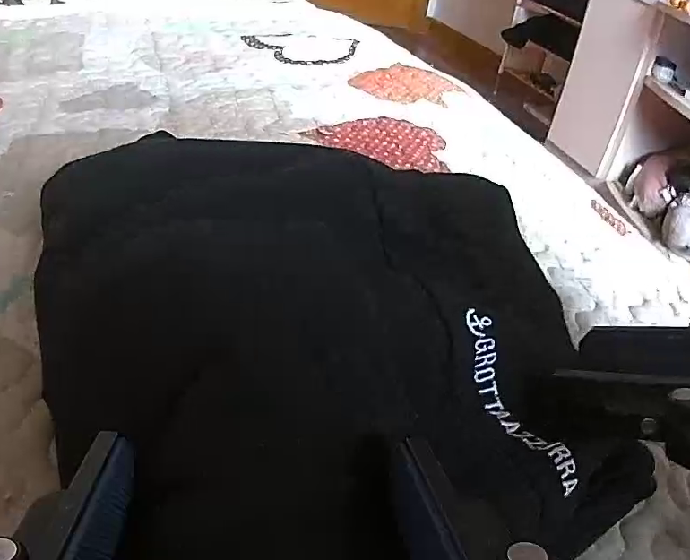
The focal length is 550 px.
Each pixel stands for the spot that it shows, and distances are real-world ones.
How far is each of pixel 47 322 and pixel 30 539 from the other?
0.09m

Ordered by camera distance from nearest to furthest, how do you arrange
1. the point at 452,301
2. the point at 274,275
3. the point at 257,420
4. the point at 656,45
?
the point at 257,420, the point at 274,275, the point at 452,301, the point at 656,45

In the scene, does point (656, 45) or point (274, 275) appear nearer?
point (274, 275)

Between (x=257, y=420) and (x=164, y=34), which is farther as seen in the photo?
(x=164, y=34)

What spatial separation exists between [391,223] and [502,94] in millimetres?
2348

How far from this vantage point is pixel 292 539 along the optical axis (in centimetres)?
10.6

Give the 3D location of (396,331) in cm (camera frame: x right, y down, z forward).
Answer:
(1.5, 1.5, 15.8)

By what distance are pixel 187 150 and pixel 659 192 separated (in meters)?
1.52

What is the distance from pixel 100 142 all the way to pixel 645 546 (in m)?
0.33

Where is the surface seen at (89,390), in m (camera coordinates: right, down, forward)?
(-0.065, 0.028, 0.129)

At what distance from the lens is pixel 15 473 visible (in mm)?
131

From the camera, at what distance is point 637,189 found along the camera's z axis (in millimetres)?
1439

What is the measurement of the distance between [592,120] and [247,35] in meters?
1.38

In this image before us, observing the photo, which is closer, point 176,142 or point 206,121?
point 176,142

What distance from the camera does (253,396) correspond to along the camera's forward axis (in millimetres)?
125

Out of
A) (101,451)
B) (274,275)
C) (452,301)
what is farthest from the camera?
(452,301)

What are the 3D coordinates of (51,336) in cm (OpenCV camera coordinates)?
(-8.5, 1.6, 14.4)

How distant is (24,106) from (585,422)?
1.251 ft

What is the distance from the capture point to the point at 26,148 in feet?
0.91

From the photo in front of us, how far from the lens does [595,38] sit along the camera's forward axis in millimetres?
1456

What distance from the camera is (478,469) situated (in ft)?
0.45

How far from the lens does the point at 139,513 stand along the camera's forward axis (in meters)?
0.11

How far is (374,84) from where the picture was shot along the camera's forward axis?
0.42 m
